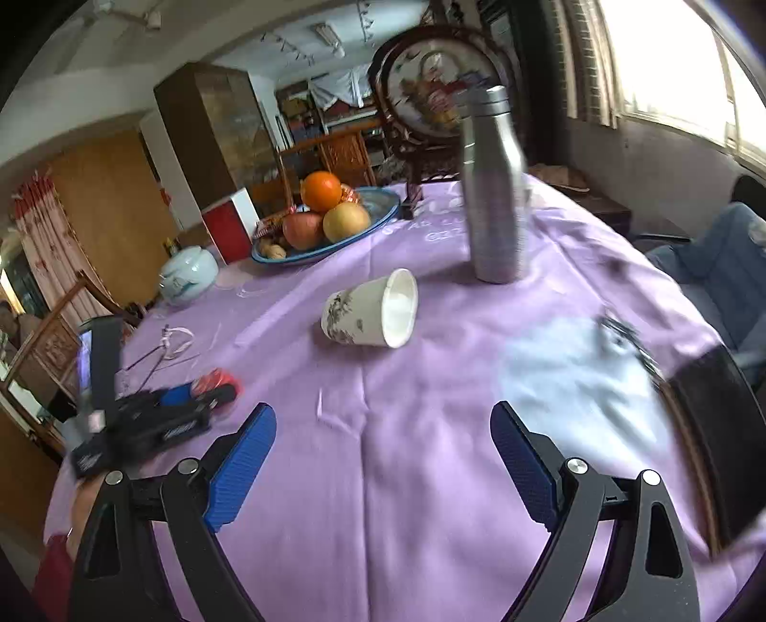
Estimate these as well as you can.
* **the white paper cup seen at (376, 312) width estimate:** 62 mm
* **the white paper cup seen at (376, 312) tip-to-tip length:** 96 mm
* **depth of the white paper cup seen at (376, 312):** 264 mm
